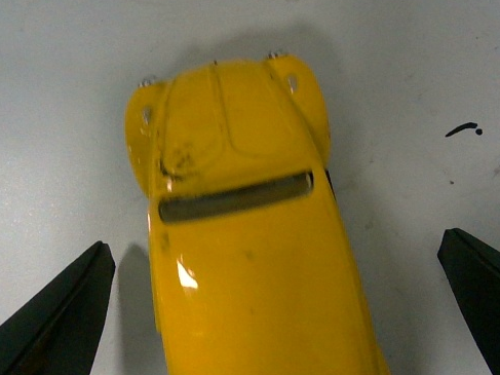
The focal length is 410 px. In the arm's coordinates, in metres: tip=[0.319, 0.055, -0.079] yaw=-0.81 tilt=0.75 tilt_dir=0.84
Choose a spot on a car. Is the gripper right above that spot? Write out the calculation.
Car: at (246, 245)
Spot straight below the gripper: (258, 247)
Offset right in the image ≈ -0.002 m
Offset up in the image ≈ 0.001 m
Image right, in the arm's axes = (cos(yaw), sin(yaw)) = (cos(-0.81), sin(-0.81)) = (0.689, -0.724)
Image up, in the arm's axes = (-sin(yaw), cos(yaw)) = (0.724, 0.689)
Move = offset right * image right + offset up * image up = -0.002 * (0.689, -0.724) + 0.001 * (0.724, 0.689) = (-0.001, 0.002) m
New position = tip + move = (0.319, 0.055) + (-0.001, 0.002) = (0.318, 0.057) m
Length of the move = sqrt((-0.001)^2 + 0.002^2) = 0.002 m
Lined up (within 0.02 m)? 0.002 < 0.02, so yes
